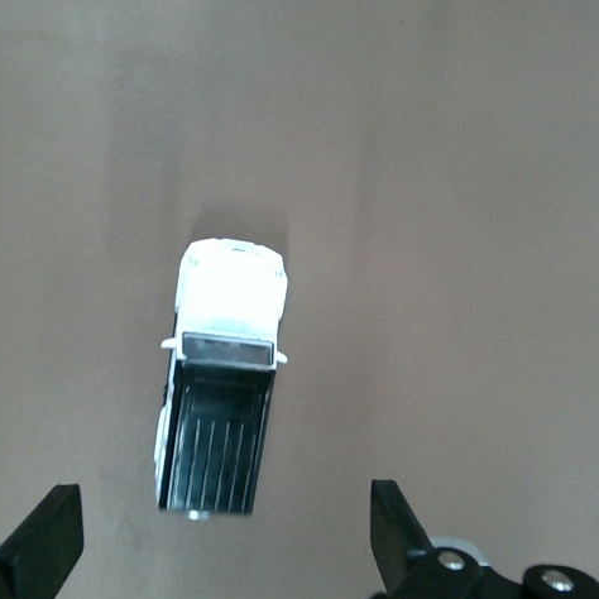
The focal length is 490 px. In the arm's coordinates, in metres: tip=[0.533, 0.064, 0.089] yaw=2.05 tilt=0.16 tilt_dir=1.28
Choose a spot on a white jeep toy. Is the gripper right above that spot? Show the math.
White jeep toy: pixel (220, 381)
Where the gripper would land: (222, 427)
Error right in the image ≈ 0.000 m
Error up in the image ≈ 0.021 m
Image right, in the arm's axes = (cos(yaw), sin(yaw)) = (cos(2.05), sin(2.05)) = (-0.461, 0.887)
Image up, in the arm's axes = (-sin(yaw), cos(yaw)) = (-0.887, -0.461)
Move = error right × image right + error up × image up = 0.000 × (-0.461, 0.887) + 0.021 × (-0.887, -0.461) = (-0.019, -0.010) m
New position = tip + move = (0.533, 0.064) + (-0.019, -0.010) = (0.514, 0.054) m
Length of the move = √((-0.019)² + (-0.010)²) = 0.021 m
Lined up (within 0.02 m)? 0.021 ≥ 0.02, so no
